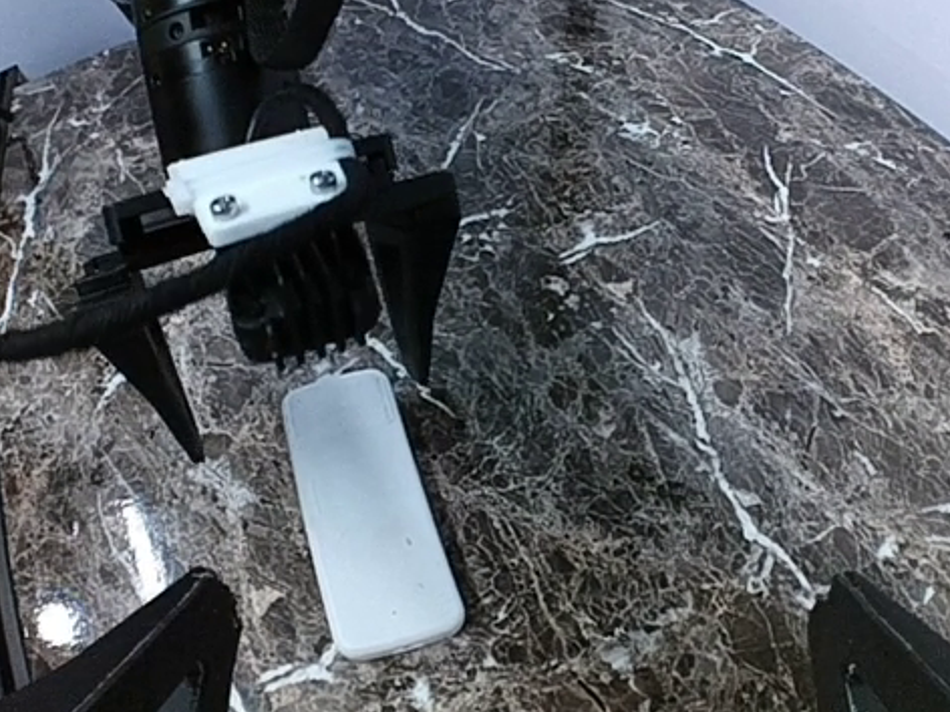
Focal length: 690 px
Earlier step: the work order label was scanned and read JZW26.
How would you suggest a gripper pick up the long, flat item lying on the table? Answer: Close the fingers gently across its narrow width, gripping its two long sides near the middle.
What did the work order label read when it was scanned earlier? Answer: The work order label read JZW26.
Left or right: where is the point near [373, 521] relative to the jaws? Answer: Left.
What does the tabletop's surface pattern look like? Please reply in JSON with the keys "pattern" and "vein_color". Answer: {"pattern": "marbled", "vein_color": "white"}
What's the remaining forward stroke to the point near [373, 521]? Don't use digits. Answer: Fourteen centimetres.
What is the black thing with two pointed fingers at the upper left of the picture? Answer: A robot gripper
